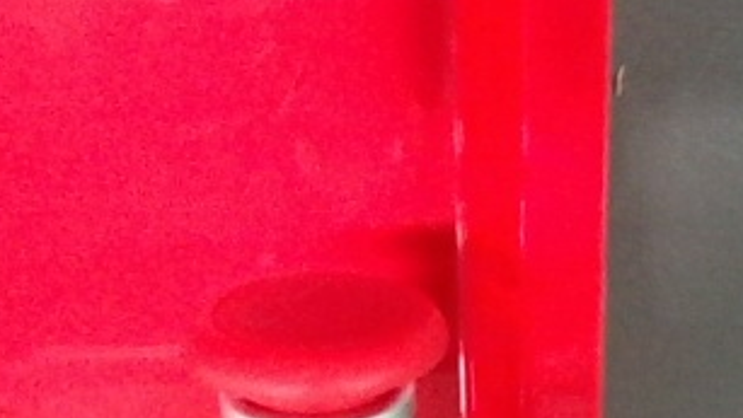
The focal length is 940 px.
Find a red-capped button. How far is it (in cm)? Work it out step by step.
Pixel: (301, 344)
Edge pixels: (194, 345), (446, 345)
Span in pixels = 446 - 194 = 252 px
True span ≈ 3.9 cm
Depth = focal length * true span / span in pixels = 940 * 3.9 / 252 = 14.5 cm
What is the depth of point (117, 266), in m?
0.200
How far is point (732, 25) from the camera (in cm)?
18.1
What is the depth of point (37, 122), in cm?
18.8
